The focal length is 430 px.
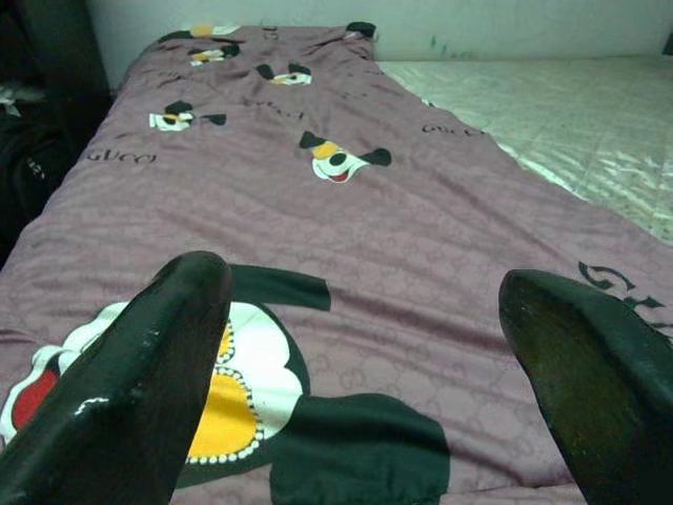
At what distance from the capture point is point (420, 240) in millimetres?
419

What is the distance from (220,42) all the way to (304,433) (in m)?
1.087

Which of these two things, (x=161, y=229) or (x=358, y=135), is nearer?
(x=161, y=229)

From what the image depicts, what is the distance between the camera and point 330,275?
370 mm

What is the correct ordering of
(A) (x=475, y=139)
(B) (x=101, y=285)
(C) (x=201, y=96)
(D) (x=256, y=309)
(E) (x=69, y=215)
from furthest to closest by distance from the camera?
(C) (x=201, y=96)
(A) (x=475, y=139)
(E) (x=69, y=215)
(B) (x=101, y=285)
(D) (x=256, y=309)

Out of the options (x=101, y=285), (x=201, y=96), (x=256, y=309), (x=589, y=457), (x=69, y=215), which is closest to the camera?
(x=589, y=457)

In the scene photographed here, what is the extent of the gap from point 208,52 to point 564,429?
45.38 inches

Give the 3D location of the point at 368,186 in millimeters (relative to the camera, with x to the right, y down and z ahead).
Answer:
(37, -79, 520)

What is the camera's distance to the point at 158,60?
101.1 centimetres

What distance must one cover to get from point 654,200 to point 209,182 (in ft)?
1.899

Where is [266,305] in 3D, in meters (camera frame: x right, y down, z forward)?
(-0.055, 0.042, 0.334)

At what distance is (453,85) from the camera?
1.059 metres

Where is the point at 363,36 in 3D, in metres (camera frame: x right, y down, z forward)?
(0.071, -0.601, 1.191)

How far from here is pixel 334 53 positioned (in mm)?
1135

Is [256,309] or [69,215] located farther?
[69,215]

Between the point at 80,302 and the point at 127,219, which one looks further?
the point at 127,219

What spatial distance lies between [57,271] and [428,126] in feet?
1.810

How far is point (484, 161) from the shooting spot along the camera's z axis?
0.585 meters

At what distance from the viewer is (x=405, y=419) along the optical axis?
0.817 feet

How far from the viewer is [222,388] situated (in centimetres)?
27.1

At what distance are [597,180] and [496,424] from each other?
497 mm

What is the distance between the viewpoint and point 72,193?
51.9 cm

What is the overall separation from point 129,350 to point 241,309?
0.901ft
